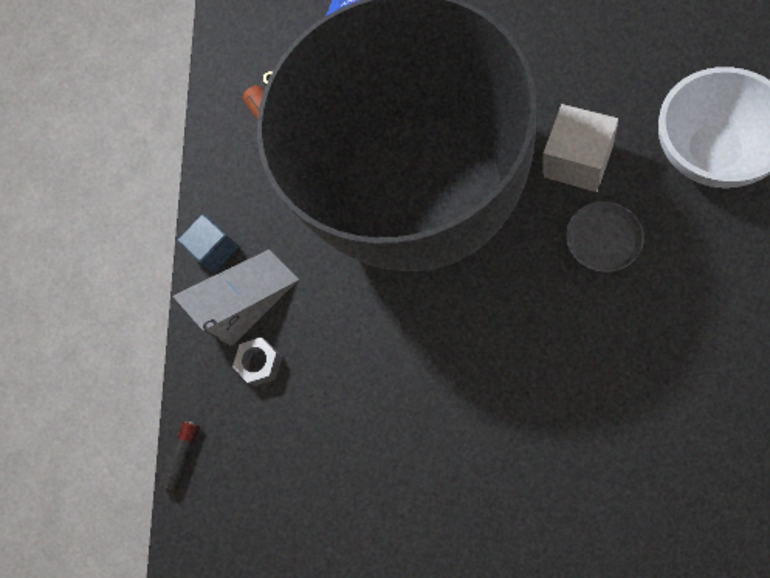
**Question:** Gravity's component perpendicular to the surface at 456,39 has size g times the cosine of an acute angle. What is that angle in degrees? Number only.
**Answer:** 85

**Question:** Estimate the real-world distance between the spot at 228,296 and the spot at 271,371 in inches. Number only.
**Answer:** 3

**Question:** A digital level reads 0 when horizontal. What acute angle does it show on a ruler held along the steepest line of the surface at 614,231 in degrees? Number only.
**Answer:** 0

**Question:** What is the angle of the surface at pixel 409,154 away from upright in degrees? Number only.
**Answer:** 90

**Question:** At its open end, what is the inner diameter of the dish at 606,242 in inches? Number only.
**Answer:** 2

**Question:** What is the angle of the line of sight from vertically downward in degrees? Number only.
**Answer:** 20

